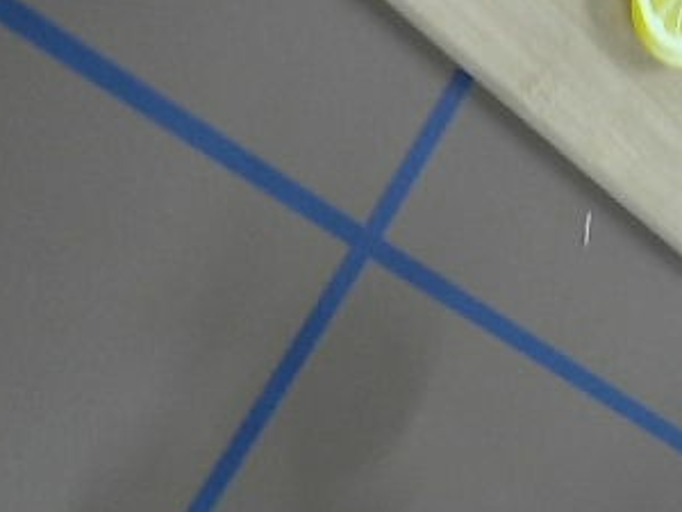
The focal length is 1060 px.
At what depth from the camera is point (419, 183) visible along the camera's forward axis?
44.6 centimetres

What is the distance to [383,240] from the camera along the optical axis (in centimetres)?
44.7

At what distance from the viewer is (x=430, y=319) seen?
0.466 metres

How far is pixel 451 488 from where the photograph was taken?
19.47 inches

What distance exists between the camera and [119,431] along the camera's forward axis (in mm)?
426

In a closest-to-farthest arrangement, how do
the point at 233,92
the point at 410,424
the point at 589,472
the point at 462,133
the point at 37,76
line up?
the point at 37,76 → the point at 233,92 → the point at 462,133 → the point at 410,424 → the point at 589,472

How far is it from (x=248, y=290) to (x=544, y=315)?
14.4cm

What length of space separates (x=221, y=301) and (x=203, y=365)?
0.089ft

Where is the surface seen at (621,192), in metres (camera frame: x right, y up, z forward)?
(0.128, 0.029, 0.473)

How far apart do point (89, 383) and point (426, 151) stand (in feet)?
0.533

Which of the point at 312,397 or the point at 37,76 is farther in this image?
the point at 312,397

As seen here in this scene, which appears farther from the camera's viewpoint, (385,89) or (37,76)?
(385,89)

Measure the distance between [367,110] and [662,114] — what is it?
0.141 metres

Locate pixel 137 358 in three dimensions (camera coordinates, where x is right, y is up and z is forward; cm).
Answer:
(-7.8, -3.9, 42.1)

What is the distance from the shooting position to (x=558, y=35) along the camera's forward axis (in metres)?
0.436

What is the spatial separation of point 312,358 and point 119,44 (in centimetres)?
15.1

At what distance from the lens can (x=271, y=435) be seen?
0.452 m

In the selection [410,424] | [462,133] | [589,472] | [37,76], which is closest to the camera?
[37,76]

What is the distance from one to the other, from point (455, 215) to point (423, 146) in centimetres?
3.5

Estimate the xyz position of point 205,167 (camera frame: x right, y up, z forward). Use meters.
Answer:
(-0.051, 0.034, 0.410)

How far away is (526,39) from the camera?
1.415 feet

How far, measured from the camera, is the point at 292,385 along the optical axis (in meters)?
0.449
